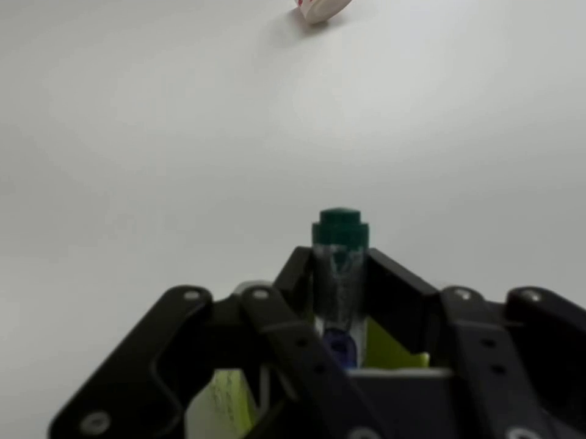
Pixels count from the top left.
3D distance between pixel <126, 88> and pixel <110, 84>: 1.0 cm.
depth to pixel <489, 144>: 37.0 cm.
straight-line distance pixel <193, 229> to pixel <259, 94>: 10.9 cm.
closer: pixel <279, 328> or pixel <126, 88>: Pixel <279, 328>.
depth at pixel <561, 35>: 43.0 cm.
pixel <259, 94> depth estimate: 31.3 cm.
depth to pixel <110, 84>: 27.8 cm.
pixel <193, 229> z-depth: 27.5 cm.
